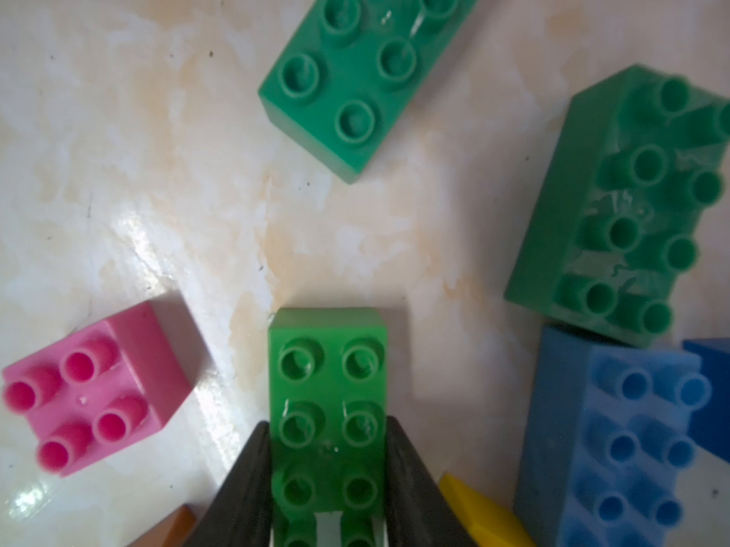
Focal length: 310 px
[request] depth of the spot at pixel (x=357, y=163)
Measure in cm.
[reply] Approximately 7.6 cm
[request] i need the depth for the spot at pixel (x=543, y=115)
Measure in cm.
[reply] Approximately 10.3 cm
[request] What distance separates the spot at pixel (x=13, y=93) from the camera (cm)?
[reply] Approximately 7.7 cm
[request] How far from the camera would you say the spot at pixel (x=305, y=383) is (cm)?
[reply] Approximately 8.0 cm
